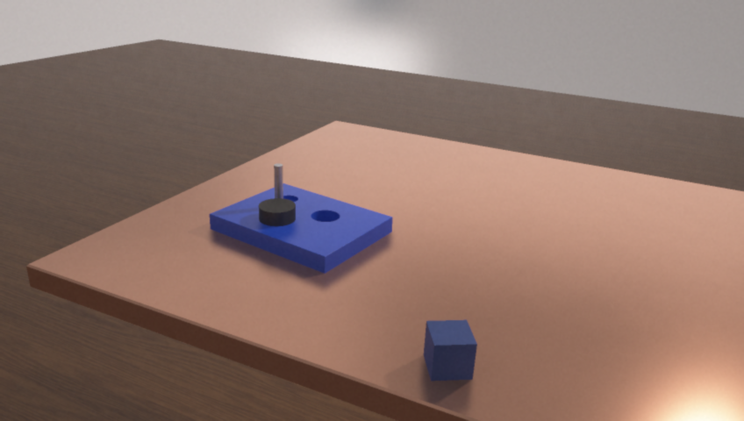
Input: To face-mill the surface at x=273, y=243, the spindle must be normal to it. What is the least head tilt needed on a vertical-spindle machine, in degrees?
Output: 89°
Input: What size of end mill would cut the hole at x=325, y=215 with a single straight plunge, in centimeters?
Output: 4cm
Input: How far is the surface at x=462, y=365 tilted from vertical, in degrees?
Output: 0°
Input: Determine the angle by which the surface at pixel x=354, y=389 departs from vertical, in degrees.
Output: 0°
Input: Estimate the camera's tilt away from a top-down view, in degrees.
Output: 67°
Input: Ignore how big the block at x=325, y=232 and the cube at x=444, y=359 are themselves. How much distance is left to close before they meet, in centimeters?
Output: 18cm
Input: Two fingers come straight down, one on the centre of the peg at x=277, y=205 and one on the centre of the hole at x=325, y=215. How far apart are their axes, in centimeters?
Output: 6cm
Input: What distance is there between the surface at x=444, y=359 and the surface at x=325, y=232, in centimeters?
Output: 27cm
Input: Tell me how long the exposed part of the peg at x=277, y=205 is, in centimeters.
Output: 2cm
